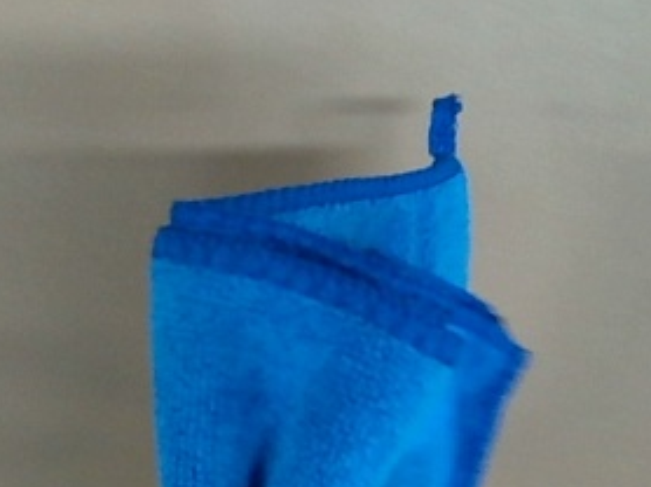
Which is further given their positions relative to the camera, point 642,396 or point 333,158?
point 642,396

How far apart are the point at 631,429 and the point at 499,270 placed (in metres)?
0.089

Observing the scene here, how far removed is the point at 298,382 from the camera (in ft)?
0.451

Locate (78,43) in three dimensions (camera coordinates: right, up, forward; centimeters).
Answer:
(-8.9, 7.1, 33.3)

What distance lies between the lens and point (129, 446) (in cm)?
37.1

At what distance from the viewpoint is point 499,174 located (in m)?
0.345

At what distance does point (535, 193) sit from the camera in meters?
0.347

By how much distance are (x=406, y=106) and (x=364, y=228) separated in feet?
0.633

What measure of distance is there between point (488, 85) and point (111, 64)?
136mm

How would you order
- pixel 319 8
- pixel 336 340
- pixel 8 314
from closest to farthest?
pixel 336 340, pixel 319 8, pixel 8 314

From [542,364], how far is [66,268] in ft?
0.630

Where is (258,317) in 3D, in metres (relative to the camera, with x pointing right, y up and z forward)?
(-0.010, -0.011, 0.137)

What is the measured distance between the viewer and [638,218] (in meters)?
0.349

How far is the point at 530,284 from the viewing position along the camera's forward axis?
355 millimetres

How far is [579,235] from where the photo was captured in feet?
1.150

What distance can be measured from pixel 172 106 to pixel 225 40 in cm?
3.1

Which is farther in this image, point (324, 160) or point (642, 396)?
point (642, 396)

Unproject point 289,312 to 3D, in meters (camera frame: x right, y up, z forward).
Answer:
(-0.006, -0.011, 0.137)

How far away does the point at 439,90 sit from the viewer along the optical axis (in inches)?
13.30

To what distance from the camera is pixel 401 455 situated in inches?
5.59

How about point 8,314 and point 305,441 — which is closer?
point 305,441

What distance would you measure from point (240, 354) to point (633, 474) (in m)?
0.286

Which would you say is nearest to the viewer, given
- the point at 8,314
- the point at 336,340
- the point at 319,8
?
the point at 336,340
